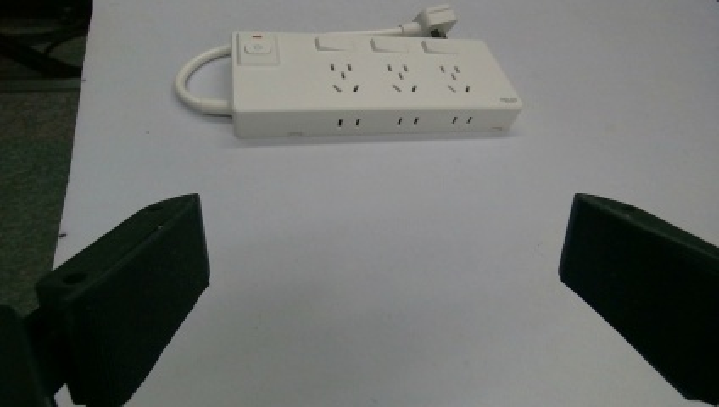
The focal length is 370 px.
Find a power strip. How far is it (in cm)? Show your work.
Location: (331, 83)
Opposite edges: (233, 84), (511, 84)
Size in the image = 511 - 233 = 278 px
Real size: about 20.9 cm
Distance from the camera = focal length * real size / size in the image = 370 * 20.9 / 278 = 27.8 cm
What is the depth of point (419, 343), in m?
0.194
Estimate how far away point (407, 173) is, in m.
0.256
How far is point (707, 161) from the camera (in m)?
0.319
